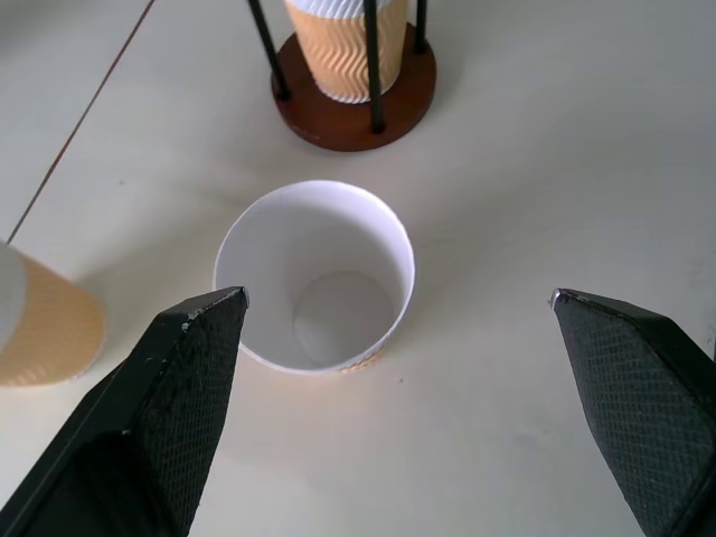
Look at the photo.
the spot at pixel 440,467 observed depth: 21 cm
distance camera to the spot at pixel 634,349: 7 cm
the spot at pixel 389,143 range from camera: 26 cm
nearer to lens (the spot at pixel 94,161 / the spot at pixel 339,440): The spot at pixel 339,440
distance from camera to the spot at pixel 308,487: 21 cm
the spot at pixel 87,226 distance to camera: 26 cm
